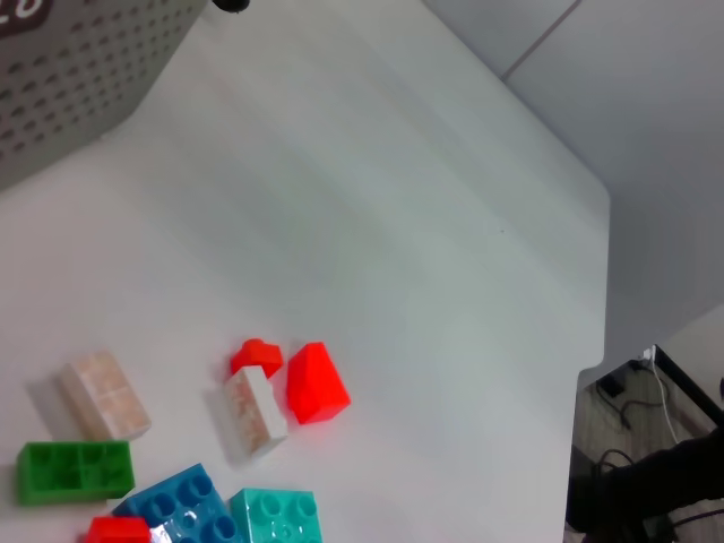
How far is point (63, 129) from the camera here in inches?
10.19

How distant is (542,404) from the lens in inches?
17.03

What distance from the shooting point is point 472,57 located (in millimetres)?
830

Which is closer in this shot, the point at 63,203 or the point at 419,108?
the point at 63,203

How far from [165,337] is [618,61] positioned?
70.8cm

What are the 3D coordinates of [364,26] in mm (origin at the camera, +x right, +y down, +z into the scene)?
(10, -235, 650)

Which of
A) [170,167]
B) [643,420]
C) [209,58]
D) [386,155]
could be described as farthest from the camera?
[643,420]

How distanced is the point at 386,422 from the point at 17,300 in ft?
0.552

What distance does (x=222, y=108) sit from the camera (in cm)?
40.4

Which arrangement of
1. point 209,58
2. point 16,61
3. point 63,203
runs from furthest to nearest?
1. point 209,58
2. point 63,203
3. point 16,61

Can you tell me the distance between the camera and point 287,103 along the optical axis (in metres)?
0.459

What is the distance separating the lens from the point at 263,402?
263 mm

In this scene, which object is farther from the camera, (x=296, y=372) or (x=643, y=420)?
(x=643, y=420)

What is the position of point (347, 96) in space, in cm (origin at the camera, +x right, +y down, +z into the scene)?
(-0.5, -13.8, 52.8)

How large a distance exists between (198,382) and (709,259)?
0.781m

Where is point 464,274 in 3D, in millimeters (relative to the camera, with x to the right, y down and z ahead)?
(75, -2, 471)

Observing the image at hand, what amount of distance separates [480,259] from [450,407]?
0.539 ft

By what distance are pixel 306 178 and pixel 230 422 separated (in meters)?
0.187

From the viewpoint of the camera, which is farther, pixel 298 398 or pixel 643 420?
pixel 643 420

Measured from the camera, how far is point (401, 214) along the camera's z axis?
465 millimetres

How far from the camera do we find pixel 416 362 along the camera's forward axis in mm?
371

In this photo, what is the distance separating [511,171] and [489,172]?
53mm

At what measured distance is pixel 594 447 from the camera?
1.871 metres
